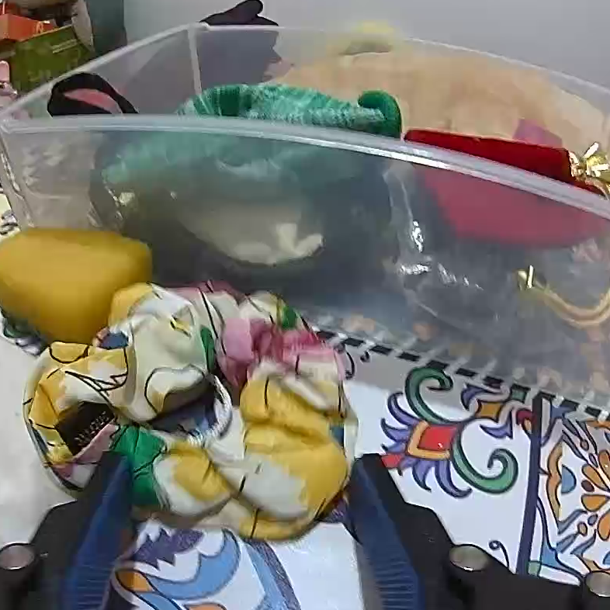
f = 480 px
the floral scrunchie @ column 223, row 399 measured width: 88mm
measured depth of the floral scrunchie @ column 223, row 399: 126mm
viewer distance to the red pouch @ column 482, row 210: 104mm
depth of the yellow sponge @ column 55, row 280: 154mm
